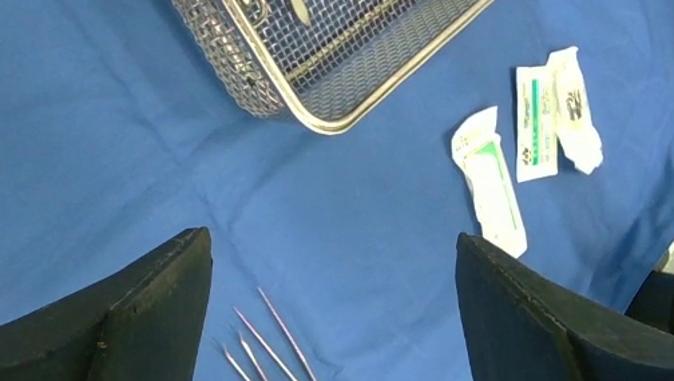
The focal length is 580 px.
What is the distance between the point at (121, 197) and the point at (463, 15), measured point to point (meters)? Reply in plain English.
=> A straight line from the point at (121, 197) to the point at (463, 15) would be 0.211 meters long.
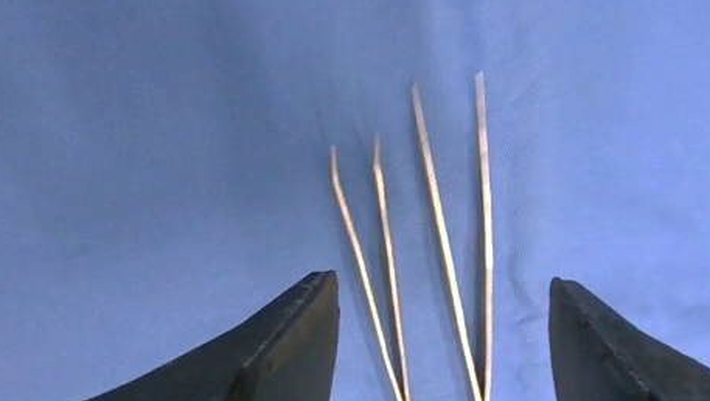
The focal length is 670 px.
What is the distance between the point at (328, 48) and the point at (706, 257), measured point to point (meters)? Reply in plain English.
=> A straight line from the point at (328, 48) to the point at (706, 257) would be 0.157 meters long.
